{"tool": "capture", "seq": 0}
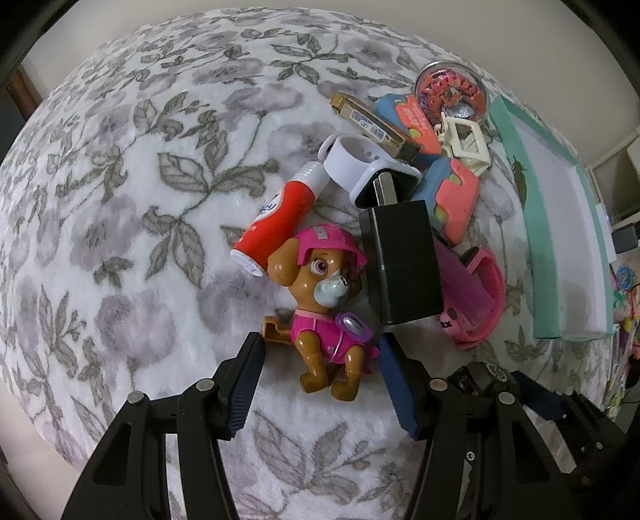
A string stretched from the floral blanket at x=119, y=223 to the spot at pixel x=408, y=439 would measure 24 centimetres.
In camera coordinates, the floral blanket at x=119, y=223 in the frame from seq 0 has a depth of 13 centimetres.
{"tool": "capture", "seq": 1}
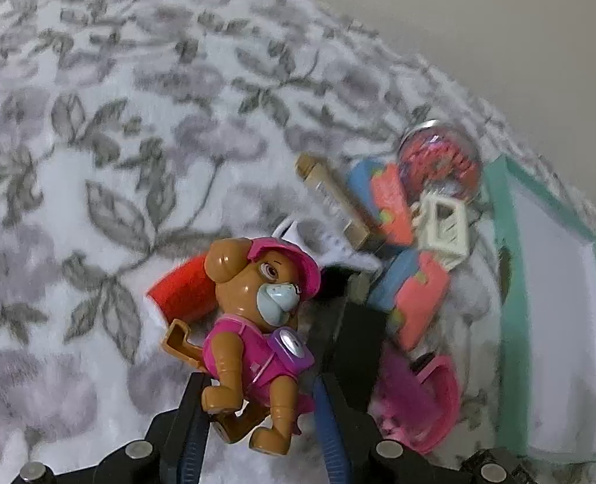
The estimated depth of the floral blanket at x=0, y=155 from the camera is 18 centimetres.
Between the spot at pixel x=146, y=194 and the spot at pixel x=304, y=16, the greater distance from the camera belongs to the spot at pixel x=304, y=16.
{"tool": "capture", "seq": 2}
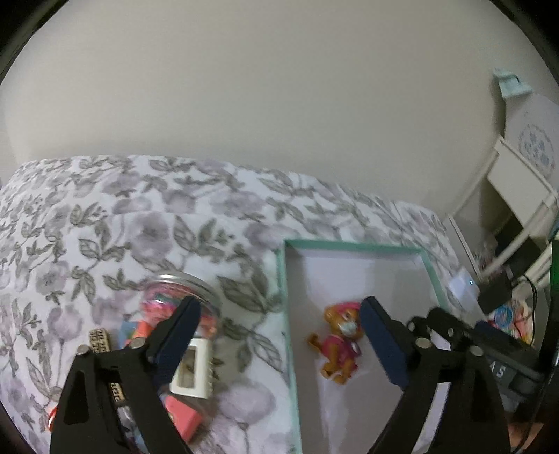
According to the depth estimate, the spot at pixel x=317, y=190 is 36 centimetres from the camera.
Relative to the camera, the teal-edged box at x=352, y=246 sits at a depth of 26 centimetres.
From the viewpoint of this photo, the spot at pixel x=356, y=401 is 16 centimetres away.
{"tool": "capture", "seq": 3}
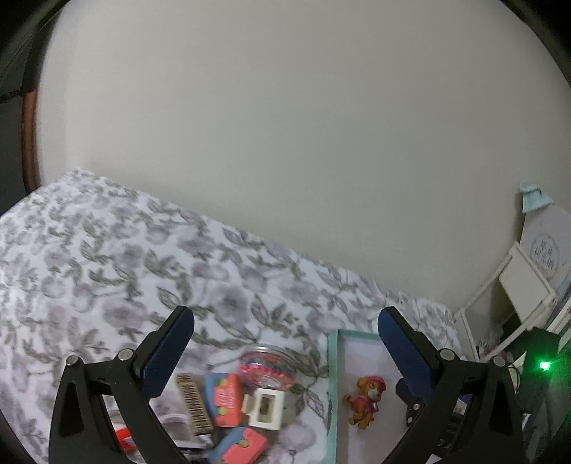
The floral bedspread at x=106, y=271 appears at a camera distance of 28 centimetres.
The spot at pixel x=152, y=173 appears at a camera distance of 46 centimetres.
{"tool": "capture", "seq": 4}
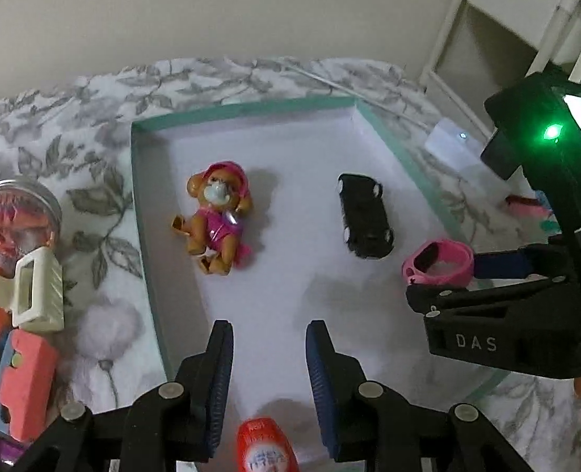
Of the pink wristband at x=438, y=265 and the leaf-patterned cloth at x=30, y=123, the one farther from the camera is the leaf-patterned cloth.
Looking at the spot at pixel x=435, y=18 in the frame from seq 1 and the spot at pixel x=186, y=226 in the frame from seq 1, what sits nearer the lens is the spot at pixel x=186, y=226 in the frame from seq 1.
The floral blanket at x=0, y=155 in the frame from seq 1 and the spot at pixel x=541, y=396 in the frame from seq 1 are 47 centimetres apart.
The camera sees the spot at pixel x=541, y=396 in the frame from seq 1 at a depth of 25 centimetres.
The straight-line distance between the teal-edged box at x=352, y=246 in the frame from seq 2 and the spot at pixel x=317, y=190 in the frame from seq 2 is 14 centimetres.
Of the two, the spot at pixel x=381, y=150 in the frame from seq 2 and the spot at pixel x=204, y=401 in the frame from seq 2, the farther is the spot at pixel x=381, y=150 in the frame from seq 2.
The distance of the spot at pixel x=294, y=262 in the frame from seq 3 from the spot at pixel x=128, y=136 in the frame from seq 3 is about 55 centimetres.
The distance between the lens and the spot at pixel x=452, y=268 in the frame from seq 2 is 32 centimetres.
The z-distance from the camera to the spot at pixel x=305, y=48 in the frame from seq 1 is 34 centimetres.
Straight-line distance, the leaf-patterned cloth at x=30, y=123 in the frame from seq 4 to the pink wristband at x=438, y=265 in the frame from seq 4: 45 centimetres.
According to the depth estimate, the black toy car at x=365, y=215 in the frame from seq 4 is 23 centimetres from the camera.
